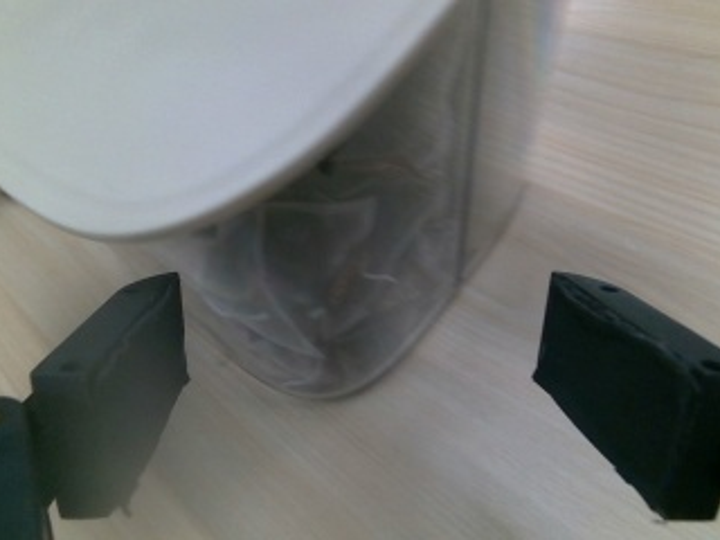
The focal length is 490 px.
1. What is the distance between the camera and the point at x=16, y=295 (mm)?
224 mm
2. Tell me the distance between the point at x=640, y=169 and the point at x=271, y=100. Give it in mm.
183 mm
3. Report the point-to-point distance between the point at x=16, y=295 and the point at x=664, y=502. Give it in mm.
260 mm
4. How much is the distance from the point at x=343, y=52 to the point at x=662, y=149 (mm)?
185 mm
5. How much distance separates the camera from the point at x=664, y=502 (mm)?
74 mm
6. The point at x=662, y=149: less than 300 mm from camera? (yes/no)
yes
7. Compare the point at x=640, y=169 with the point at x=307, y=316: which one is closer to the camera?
the point at x=307, y=316
